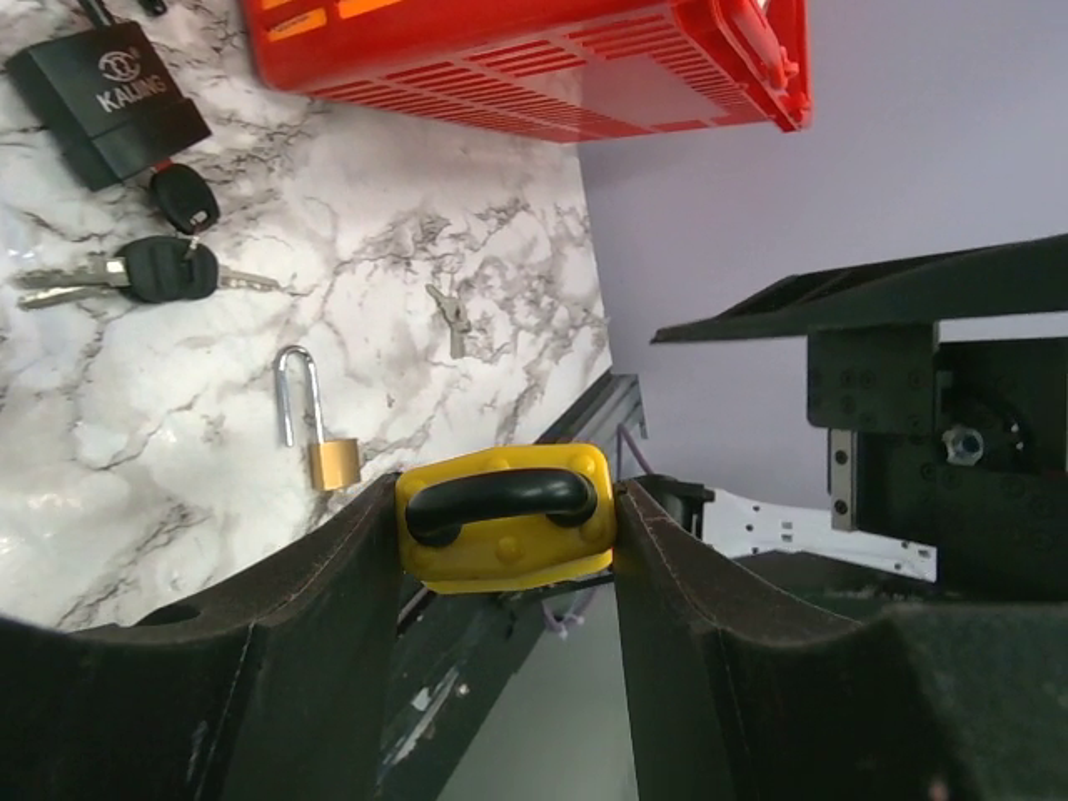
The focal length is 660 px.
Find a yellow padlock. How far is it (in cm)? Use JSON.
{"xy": [518, 516], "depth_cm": 12.0}
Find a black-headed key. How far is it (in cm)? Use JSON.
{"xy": [179, 191], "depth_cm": 27.0}
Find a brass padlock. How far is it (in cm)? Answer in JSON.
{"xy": [336, 459], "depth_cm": 35.9}
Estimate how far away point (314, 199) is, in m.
0.366
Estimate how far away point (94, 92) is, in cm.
23.4
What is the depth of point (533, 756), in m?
0.578
